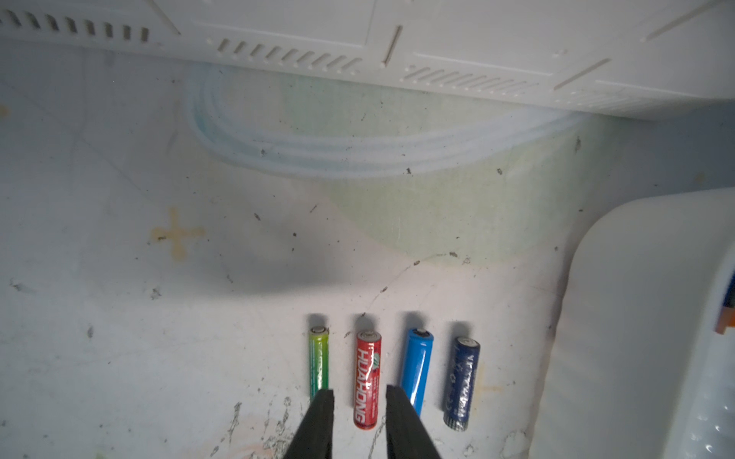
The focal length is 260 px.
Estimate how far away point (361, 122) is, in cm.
12.7
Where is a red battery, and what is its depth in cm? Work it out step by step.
Position in the image: (366, 369)
Endpoints: (365, 430), (369, 330)
Size in the image = √((369 − 365)² + (430 − 330)²) = 100 px
Actual size ≈ 5.0 cm
Depth = focal length × actual size ÷ size in the image = 260 × 5.0 ÷ 100 = 13.0 cm
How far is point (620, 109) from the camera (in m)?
0.131
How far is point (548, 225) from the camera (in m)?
0.145
